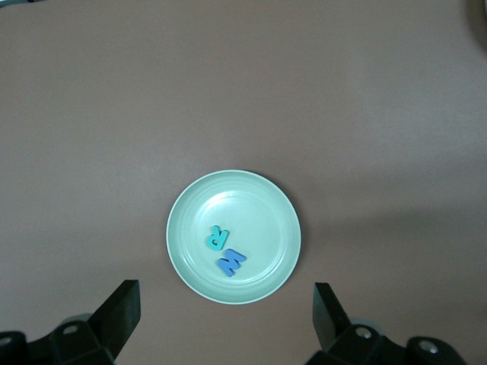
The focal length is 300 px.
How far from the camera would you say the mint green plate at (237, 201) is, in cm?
The mint green plate at (237, 201) sits about 45.0 cm away.

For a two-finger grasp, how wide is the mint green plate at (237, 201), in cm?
Maybe 19.8 cm.

